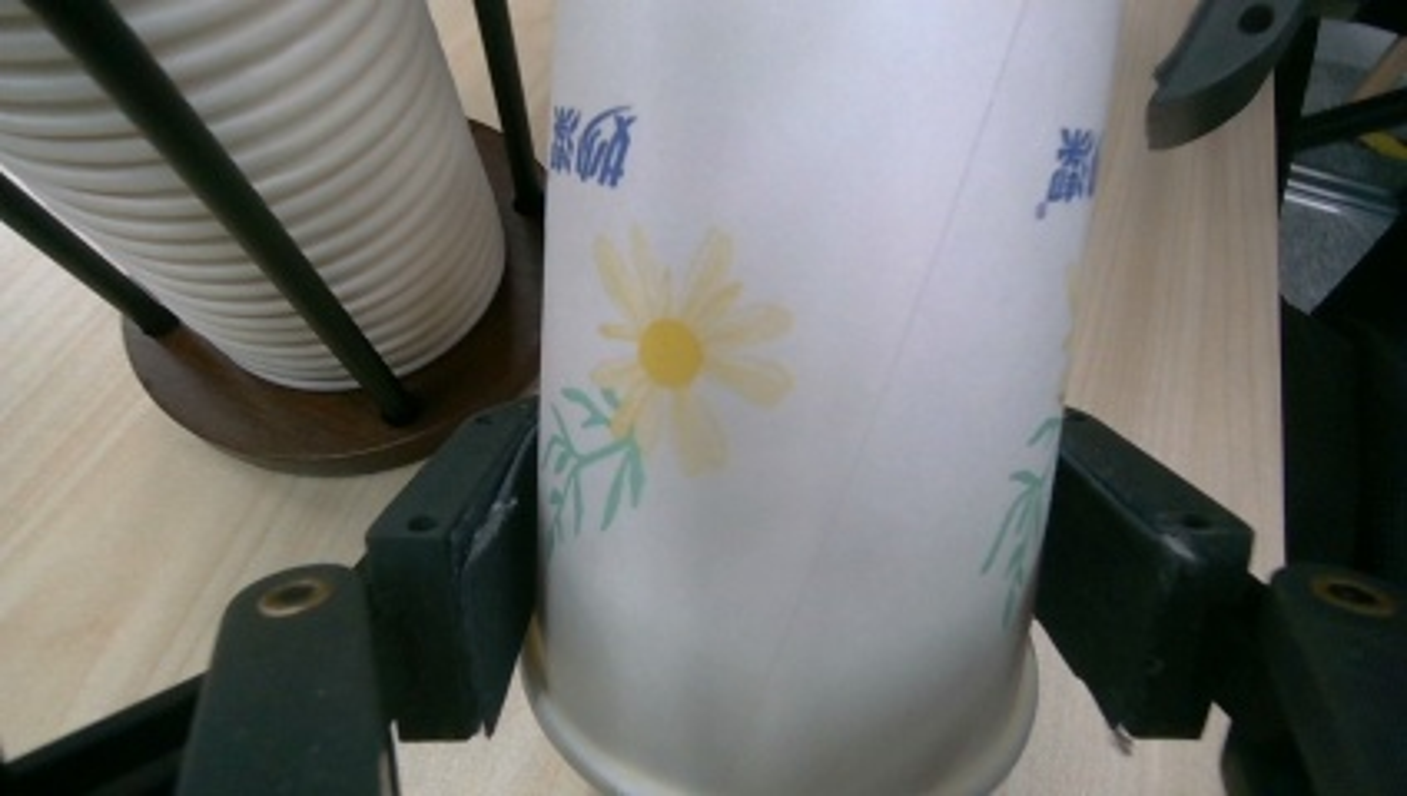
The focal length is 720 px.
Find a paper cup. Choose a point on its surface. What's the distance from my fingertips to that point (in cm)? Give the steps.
Where the fingertips would meet: at (765, 446), depth ~ 11.4 cm
Paper cup: at (824, 167), depth ~ 4.8 cm
Ahead = object depth - fingertip depth = 4.8 - 11.4 = -6.6 cm
Right of the fingertips ~ -0.1 cm
Down from the fingertips ~ -2.3 cm
Total distance = sqrt(ahead**2 + right**2 + down**2) = sqrt((-6.6)**2 + (-0.1)**2 + (-2.3)**2) = 7.0 cm
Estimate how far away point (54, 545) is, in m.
0.15
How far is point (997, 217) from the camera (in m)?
0.05
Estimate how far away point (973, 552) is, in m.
0.06
